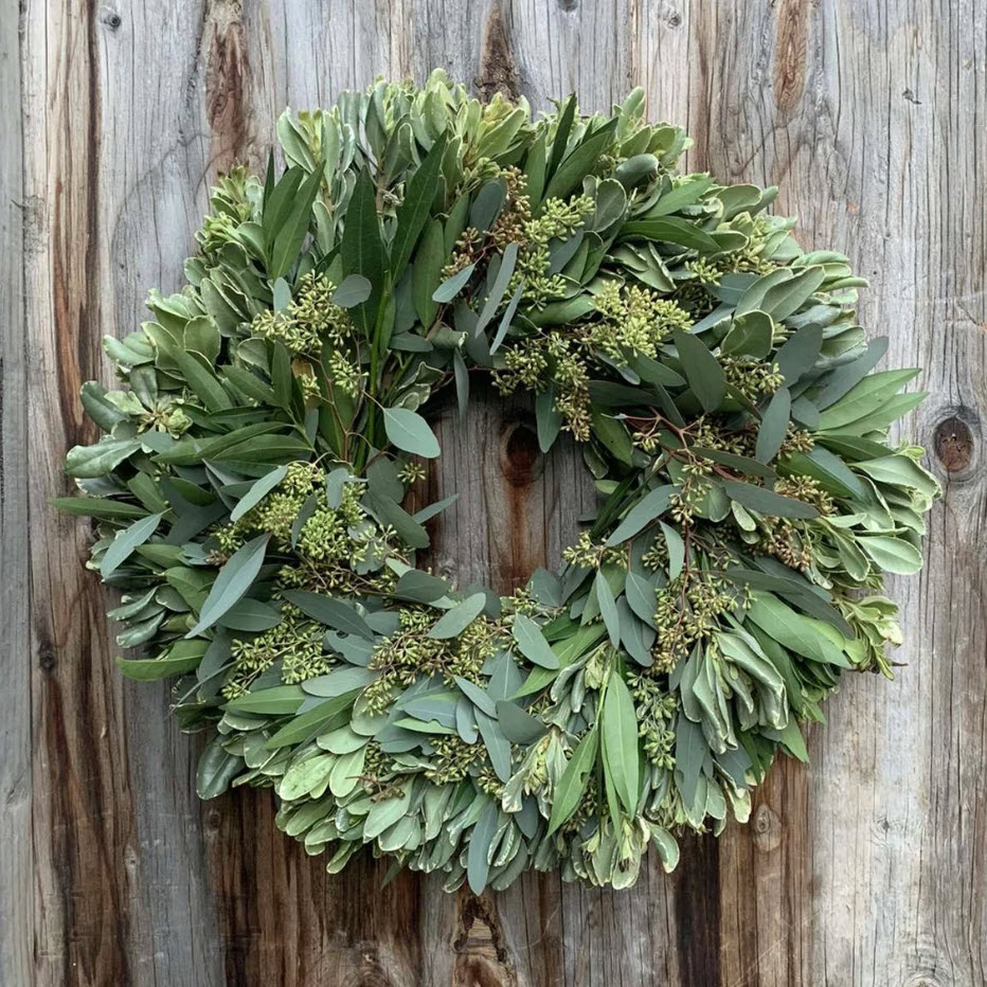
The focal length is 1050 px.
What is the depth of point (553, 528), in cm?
75.0
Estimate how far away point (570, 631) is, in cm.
68.3
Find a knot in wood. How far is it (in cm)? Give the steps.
Location: (520, 454)
Endpoints: (517, 422), (523, 485)
Size in the image = √((523 - 517)² + (485 - 422)²) = 63 px
True size ≈ 4.6 cm
Depth = focal length · true size / size in the image = 1050 · 4.6 / 63 = 76.7 cm
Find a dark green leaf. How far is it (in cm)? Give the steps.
Location: (363, 249)
Endpoints: (361, 171), (370, 338)
Size in the image = √((370 - 361)² + (338 - 171)²) = 167 px
True size ≈ 10.2 cm
Depth = focal length · true size / size in the image = 1050 · 10.2 / 167 = 64.1 cm
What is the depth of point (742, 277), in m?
0.654
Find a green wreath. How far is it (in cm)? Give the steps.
Location: (344, 447)
Endpoints: (84, 402), (916, 568)
Size in the image = √((916 - 84)² + (568 - 402)²) = 848 px
True size ≈ 53.2 cm
Depth = focal length · true size / size in the image = 1050 · 53.2 / 848 = 65.9 cm
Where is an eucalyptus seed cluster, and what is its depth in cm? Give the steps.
Location: (429, 654)
Endpoints: (366, 687), (504, 630)
Size in the image = √((504 - 366)² + (687 - 630)²) = 149 px
True size ≈ 9.5 cm
Depth = focal length · true size / size in the image = 1050 · 9.5 / 149 = 66.9 cm
